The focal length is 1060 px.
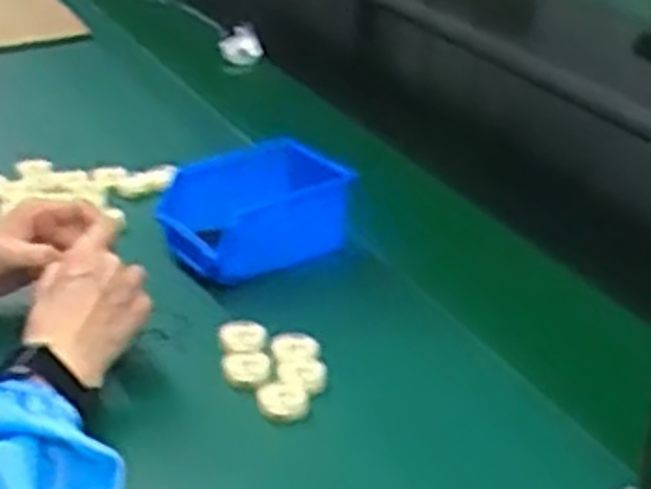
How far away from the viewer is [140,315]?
727mm

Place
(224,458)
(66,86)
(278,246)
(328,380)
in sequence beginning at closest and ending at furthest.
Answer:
(224,458) → (328,380) → (278,246) → (66,86)

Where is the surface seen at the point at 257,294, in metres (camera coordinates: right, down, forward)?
(-0.055, 0.040, 0.855)

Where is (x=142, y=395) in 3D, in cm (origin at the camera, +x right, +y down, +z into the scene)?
(-12.9, 10.6, 75.1)

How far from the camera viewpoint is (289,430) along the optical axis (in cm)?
71.5

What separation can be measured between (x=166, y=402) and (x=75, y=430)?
14.4 centimetres

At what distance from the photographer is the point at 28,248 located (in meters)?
0.761

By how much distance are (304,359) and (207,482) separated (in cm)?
12.5

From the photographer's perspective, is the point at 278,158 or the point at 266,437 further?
the point at 278,158

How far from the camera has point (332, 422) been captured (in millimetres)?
725

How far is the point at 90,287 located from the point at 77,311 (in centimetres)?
1.8

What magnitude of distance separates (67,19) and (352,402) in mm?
862

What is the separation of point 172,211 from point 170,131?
534 millimetres

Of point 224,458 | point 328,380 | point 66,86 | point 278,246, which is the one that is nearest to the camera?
point 224,458

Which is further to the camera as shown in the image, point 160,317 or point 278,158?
point 278,158

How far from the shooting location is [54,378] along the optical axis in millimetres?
661

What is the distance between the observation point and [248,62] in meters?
1.438

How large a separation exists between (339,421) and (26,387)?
212 mm

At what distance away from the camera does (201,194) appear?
2.998 feet

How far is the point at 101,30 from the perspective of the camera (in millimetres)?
1405

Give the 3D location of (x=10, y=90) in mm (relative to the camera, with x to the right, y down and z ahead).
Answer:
(-412, -202, 1390)

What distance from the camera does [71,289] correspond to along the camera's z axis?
70.7 cm

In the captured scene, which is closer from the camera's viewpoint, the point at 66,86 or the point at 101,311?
the point at 101,311
